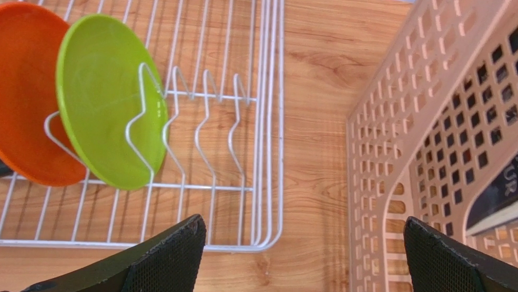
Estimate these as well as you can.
[request] Sweeping sideways from the photo's centre, which direction gets you to the edge without ever passing the lime green plate at (102, 56), left or right?
[reply] right
[request] If the camera were level and pointing due north, would the orange plate at (18, 31) be toward the east or west?
[reply] west
[request] If the camera turned toward the orange plate at (18, 31) and badly overshot, from which edge of the view would the orange plate at (18, 31) leave, right or left?
[reply] right
